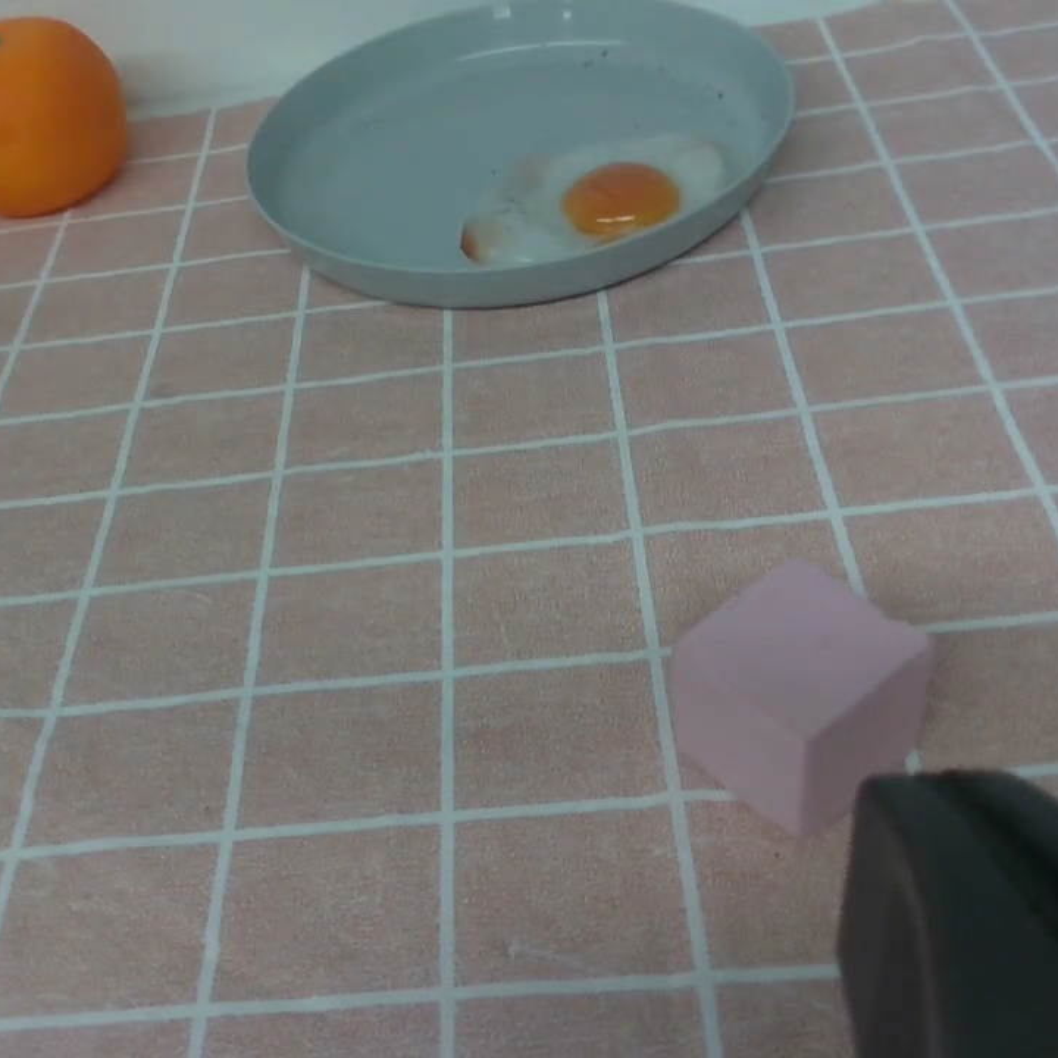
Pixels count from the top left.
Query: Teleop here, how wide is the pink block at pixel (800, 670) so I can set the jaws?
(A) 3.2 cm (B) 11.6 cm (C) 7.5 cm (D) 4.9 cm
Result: (D)
